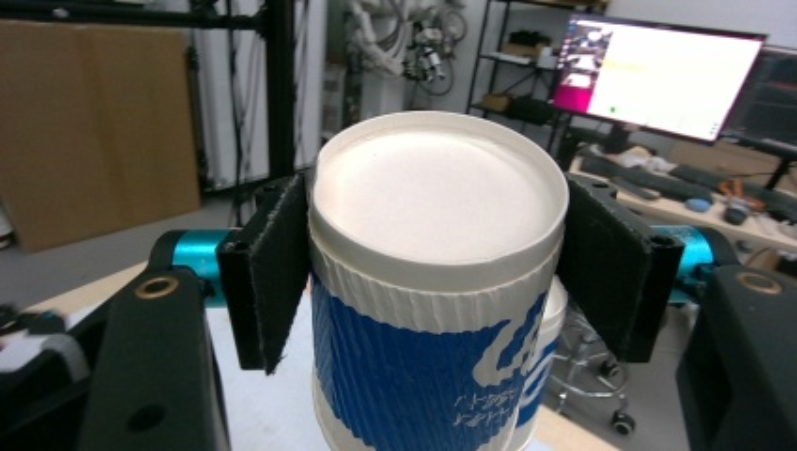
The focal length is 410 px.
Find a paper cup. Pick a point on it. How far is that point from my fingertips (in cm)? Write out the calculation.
Where the fingertips would meet: at (430, 248), depth ≈ 11.2 cm
Paper cup: at (438, 192), depth ≈ 9.2 cm
Ahead = object depth − fingertip depth = 9.2 − 11.2 = -2.0 cm
Right of the fingertips ≈ 0.0 cm
Down from the fingertips ≈ -1.4 cm
Distance = √(ahead² + right² + down²) = √((-2.0)² + 0.0² + (-1.4)²) = 2.4 cm
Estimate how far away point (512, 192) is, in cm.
9.3
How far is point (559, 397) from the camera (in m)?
1.397
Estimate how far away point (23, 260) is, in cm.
165.9
